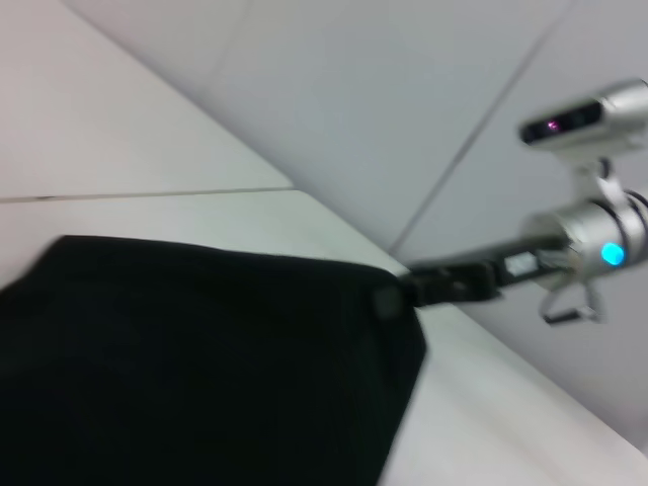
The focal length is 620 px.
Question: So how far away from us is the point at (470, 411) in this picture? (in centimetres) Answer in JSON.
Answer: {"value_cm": 57.2}

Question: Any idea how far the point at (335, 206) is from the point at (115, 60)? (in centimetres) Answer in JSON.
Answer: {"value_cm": 37.5}

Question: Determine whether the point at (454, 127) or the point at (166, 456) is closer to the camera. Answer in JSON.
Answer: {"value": "point at (166, 456)"}

